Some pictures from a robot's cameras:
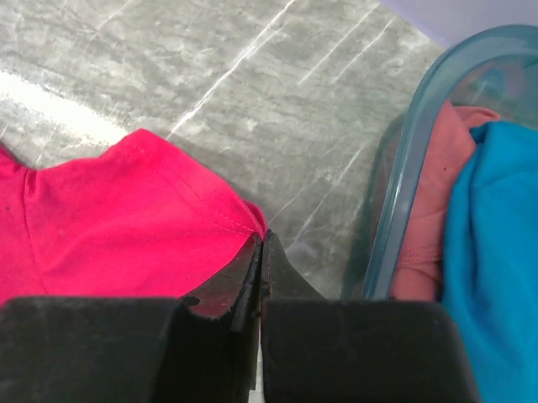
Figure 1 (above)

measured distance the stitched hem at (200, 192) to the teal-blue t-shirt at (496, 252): 17 centimeters.
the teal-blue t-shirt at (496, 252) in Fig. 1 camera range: 17 centimeters.
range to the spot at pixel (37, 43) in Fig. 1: 20 centimeters.
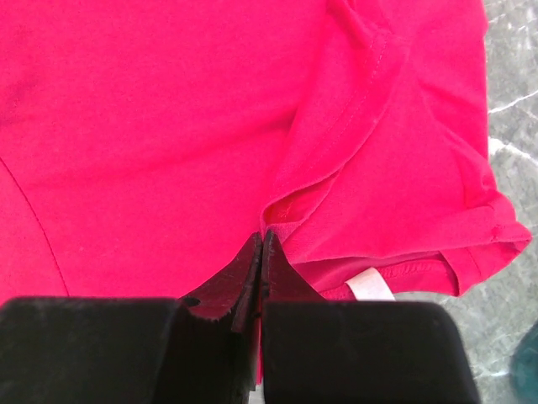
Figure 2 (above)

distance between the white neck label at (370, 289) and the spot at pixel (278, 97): 15 centimeters.
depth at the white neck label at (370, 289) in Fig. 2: 24 centimeters.
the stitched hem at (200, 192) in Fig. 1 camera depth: 20 centimeters.
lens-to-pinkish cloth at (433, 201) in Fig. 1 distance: 21 centimeters.
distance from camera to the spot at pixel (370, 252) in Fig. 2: 22 centimeters.
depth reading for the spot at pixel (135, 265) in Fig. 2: 20 centimeters.
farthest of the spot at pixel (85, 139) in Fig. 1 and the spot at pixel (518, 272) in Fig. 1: The spot at pixel (85, 139) in Fig. 1.
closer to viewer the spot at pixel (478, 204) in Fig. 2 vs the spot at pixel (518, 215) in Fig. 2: The spot at pixel (478, 204) in Fig. 2.
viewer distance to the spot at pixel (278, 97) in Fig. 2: 20 centimeters.
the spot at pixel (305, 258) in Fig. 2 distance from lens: 20 centimeters.
